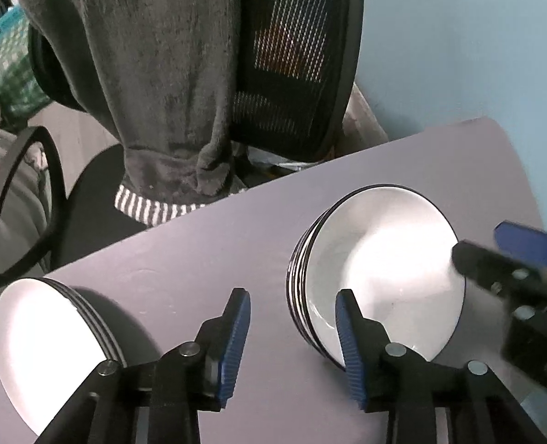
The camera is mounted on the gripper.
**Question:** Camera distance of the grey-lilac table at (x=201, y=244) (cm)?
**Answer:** 21.8

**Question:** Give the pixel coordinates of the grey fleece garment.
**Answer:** (x=155, y=51)

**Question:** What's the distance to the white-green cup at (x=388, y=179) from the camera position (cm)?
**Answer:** Not found.

